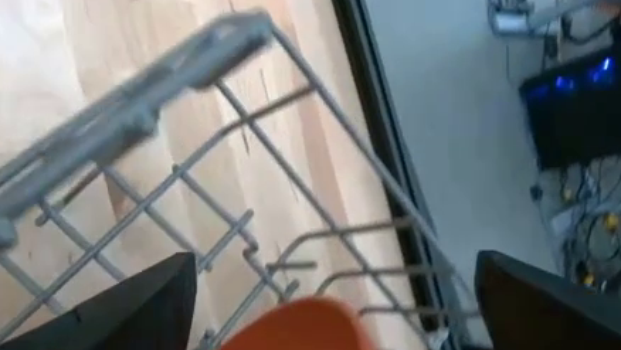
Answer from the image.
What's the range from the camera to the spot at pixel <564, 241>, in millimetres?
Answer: Looks like 2228 mm.
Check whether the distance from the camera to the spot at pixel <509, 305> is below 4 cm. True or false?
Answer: False
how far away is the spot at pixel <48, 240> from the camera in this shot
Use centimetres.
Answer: Approximately 23.5 cm.
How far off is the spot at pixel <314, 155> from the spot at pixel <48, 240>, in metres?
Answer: Around 0.195 m.
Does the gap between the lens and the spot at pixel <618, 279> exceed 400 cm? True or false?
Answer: False
